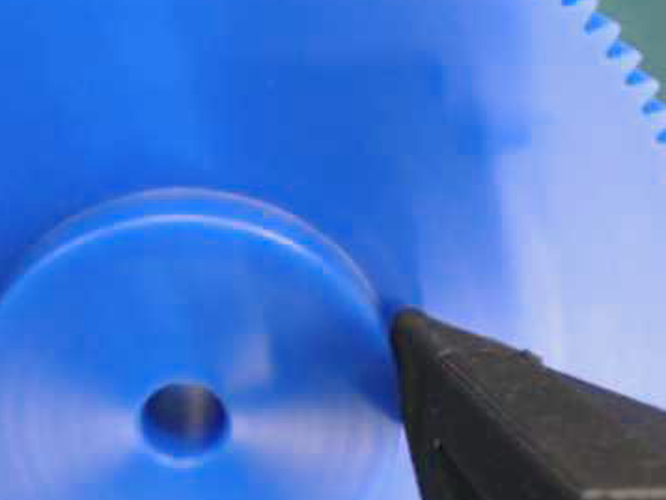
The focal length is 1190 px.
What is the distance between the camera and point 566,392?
123mm

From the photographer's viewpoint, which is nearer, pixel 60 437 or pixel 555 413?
pixel 555 413

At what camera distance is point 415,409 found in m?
0.151

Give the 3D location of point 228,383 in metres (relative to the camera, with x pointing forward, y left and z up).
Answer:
(0.159, 0.014, -0.018)

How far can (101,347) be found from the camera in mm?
156

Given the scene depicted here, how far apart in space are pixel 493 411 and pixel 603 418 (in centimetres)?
1.1

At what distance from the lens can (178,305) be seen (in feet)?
0.509

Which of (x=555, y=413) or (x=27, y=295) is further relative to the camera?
(x=27, y=295)

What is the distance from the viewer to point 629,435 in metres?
0.110

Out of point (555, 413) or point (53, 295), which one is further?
point (53, 295)

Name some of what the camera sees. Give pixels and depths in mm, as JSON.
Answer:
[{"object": "large gear", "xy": [180, 325], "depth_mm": 156}]

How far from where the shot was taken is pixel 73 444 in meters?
0.160

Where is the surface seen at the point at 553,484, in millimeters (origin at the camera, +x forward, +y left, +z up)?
(101, -18, -20)

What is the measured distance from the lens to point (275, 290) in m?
0.156

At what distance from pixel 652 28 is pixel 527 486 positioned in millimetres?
227

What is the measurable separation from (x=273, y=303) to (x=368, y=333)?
0.044 ft

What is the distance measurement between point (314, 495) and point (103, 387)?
33 mm

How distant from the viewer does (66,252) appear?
15.2cm
